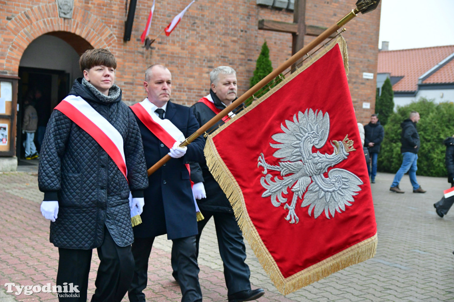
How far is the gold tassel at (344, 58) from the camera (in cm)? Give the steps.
Opposite edges: (339, 35), (348, 73)
Physical span ≈ 27.3 cm
Span in pixels = sqrt((348 - 339)^2 + (73 - 35)^2) = 39 px
Focal length ≈ 480 px
Distance from the camera = focal length * physical span / span in pixels = 480 * 27.3 / 39 = 336.0 cm
